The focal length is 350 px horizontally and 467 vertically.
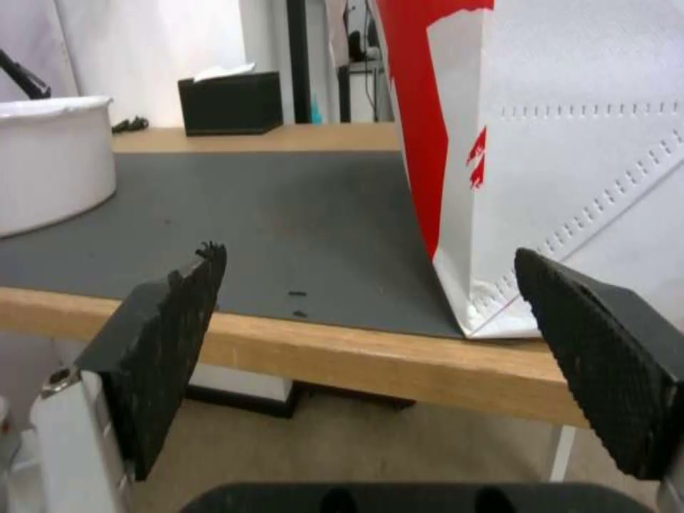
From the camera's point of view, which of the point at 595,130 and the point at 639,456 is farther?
the point at 595,130

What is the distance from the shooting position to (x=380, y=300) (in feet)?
0.89

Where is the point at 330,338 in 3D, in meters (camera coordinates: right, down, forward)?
(-0.009, 0.045, 0.248)

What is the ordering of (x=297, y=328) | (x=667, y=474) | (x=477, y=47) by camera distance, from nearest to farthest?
(x=667, y=474) → (x=477, y=47) → (x=297, y=328)

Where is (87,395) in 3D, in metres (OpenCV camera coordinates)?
(-0.053, 0.022, 0.070)

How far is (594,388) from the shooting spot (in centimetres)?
8.9

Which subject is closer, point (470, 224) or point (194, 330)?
point (194, 330)

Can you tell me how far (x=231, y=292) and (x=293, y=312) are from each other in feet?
0.20

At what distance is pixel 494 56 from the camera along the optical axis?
0.603ft

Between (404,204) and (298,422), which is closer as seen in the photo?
(404,204)

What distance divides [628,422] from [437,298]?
19.1 centimetres

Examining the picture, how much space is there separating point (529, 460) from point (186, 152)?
3.682 ft

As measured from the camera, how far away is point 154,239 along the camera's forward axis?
0.38m

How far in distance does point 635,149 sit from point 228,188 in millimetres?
444

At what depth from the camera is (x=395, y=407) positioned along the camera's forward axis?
1222mm

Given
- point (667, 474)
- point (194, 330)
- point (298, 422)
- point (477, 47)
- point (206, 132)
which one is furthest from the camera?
point (298, 422)

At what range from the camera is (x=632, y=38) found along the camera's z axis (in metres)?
0.17

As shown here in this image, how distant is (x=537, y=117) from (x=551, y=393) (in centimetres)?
12.9

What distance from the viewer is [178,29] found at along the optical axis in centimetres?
88.3

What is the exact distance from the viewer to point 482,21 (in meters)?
0.18

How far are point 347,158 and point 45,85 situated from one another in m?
0.80

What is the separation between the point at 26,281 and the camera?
0.33 m

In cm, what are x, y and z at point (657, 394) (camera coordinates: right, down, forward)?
(6.6, 2.2, 7.2)
